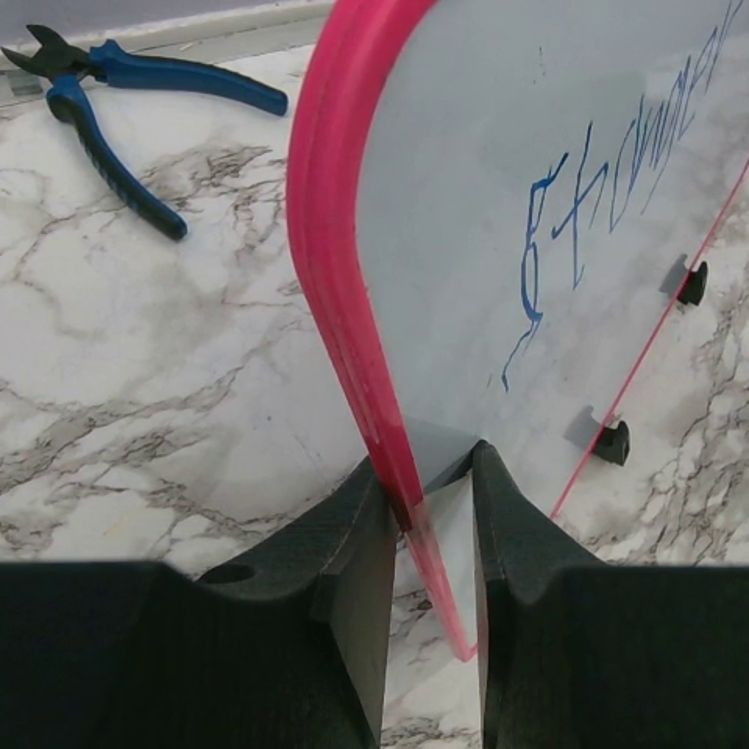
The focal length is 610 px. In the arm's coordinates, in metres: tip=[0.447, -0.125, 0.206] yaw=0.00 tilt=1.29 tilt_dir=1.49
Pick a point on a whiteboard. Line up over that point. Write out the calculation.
Whiteboard: at (548, 152)
Spot straight below the gripper: (434, 459)
Error right in the picture ≈ 0.003 m
Error up in the picture ≈ 0.035 m
Picture right, in the arm's axes = (cos(yaw), sin(yaw)) = (cos(0.00), sin(0.00)) = (1.000, 0.000)
Picture up, in the arm's axes = (-sin(yaw), cos(yaw)) = (0.000, 1.000)
Move = error right × picture right + error up × picture up = 0.003 × (1.000, 0.000) + 0.035 × (0.000, 1.000) = (0.003, 0.035) m
Goal = tip + move = (0.447, -0.125) + (0.003, 0.035) = (0.450, -0.090) m
Distance to move = √(0.003² + 0.035²) = 0.035 m
Lined up already (within 0.02 m)? 0.035 ≥ 0.02, so no
